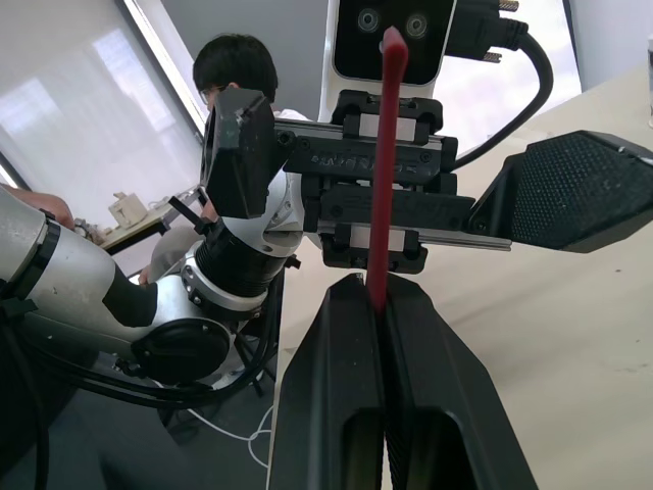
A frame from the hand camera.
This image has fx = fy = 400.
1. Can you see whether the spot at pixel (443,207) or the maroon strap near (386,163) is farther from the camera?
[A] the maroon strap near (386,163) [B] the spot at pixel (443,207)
[B]
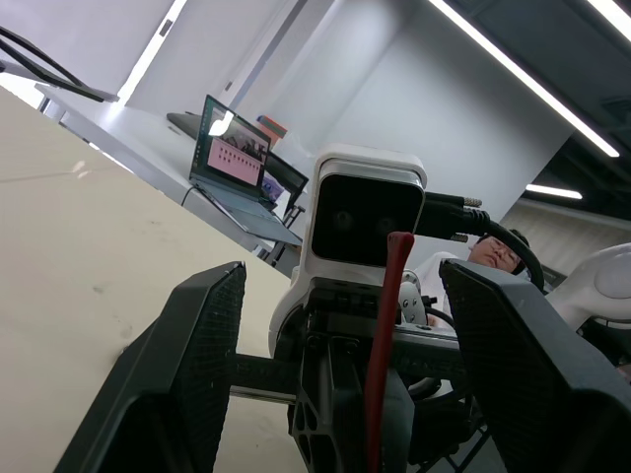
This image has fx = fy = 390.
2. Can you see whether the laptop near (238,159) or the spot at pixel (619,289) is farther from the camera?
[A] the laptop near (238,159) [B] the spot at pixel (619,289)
[A]
